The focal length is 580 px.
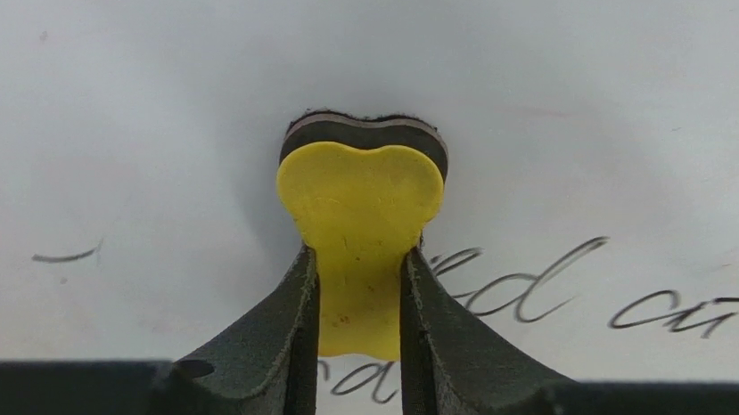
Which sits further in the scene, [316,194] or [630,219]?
[630,219]

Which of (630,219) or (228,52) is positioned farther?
(630,219)

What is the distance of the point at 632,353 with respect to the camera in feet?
0.57

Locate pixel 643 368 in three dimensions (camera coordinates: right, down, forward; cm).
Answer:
(8.4, 4.9, 17.8)

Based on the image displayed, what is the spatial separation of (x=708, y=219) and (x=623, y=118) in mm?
40

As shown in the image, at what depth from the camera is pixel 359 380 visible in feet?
0.67

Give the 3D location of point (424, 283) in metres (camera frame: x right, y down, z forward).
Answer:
(0.012, 0.016, 0.123)

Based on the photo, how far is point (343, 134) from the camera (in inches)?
4.86

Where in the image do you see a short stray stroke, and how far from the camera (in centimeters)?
(67, 258), 17.0 centimeters

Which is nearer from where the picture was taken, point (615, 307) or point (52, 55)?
point (52, 55)

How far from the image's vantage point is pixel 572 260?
15.4 centimetres

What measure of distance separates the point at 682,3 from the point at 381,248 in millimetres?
80

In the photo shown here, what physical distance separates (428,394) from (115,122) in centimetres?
9.9

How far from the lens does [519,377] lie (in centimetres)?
7.7

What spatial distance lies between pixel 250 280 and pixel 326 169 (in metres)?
0.06

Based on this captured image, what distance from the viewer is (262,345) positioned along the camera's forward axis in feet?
0.29

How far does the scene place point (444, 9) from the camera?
11.6 centimetres

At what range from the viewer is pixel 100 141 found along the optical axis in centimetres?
14.4
